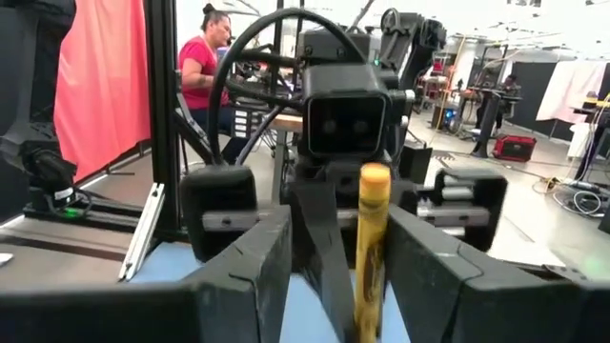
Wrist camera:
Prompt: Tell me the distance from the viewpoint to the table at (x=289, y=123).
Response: 1761 millimetres.

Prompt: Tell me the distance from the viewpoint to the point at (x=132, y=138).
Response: 3207 millimetres.

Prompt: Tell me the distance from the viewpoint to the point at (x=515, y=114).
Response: 4815 millimetres.

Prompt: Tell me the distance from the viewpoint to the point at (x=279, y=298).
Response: 88 millimetres.

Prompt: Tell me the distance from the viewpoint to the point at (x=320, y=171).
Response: 191 millimetres.

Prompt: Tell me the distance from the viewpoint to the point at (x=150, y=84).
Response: 480 millimetres.

